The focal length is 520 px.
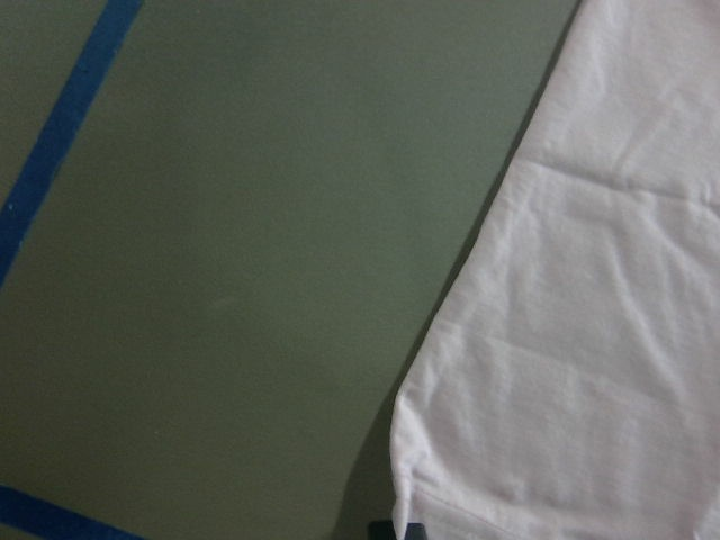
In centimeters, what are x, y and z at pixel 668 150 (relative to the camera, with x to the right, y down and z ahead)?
(11.5, -4.6, 19.5)

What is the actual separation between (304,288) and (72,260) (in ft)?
0.246

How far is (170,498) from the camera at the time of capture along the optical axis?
0.165 m

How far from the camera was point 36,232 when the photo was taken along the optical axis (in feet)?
0.555

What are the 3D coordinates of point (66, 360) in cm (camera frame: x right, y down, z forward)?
(-9.3, 2.8, 16.6)

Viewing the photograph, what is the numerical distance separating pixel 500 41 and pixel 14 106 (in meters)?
0.169

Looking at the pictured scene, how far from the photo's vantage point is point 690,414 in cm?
18.7

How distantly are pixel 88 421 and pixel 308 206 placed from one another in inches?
3.85

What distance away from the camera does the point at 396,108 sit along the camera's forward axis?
0.183 meters

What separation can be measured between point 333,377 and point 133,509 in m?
0.074

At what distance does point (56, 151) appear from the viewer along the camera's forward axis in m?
0.172

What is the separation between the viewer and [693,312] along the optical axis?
19.1cm

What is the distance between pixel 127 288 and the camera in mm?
170

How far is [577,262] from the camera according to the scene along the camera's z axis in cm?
18.9

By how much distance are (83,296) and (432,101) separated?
0.134m

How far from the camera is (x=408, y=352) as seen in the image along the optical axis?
175 millimetres

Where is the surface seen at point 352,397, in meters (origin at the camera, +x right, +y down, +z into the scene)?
(-0.003, 0.041, 0.171)

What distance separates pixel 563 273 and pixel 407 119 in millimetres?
78
